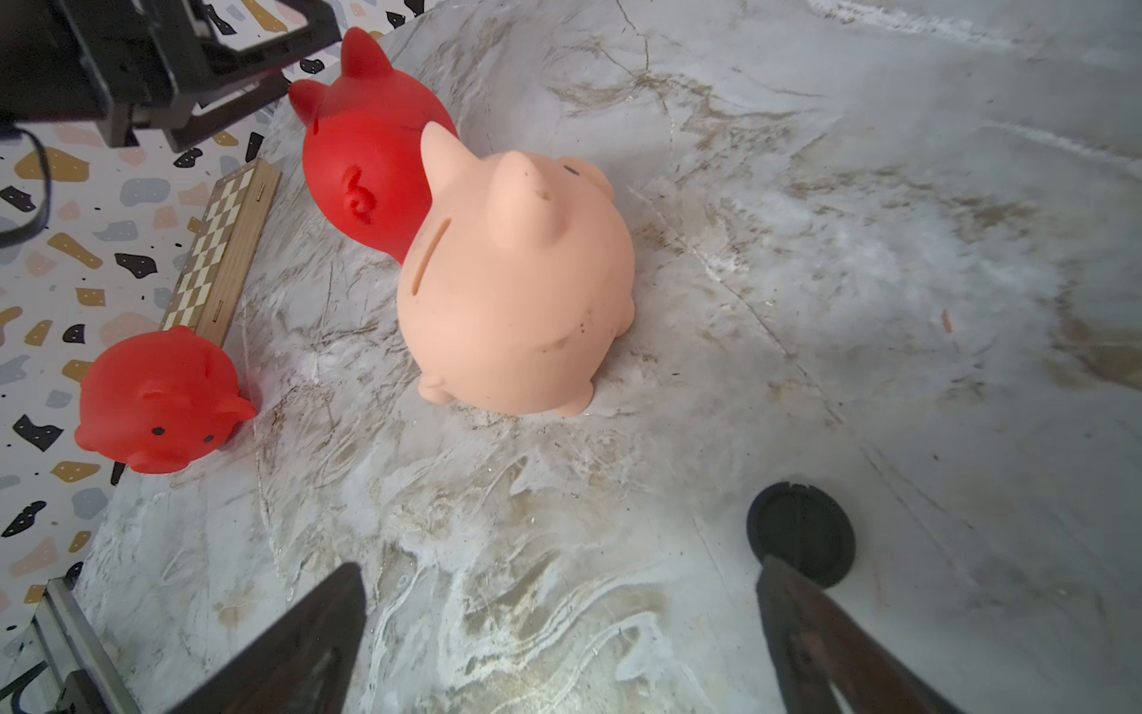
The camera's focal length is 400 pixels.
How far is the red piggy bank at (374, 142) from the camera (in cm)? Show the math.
Physical size ≈ 10.2 cm
Edge pixels: (317, 206), (426, 87)
Apparent size = √((426 - 317)² + (206 - 87)²) = 161 px
Depth = focal length · physical size / apparent size = 400 · 10.2 / 161 = 25.3 cm
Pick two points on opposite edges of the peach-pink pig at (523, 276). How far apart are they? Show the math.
Physical size ≈ 9.7 cm
Edge pixels: (406, 258), (631, 293)
Apparent size = √((631 - 406)² + (293 - 258)²) = 228 px
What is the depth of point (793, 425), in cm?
16.9
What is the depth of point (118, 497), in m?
0.498
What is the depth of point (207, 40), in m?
0.164
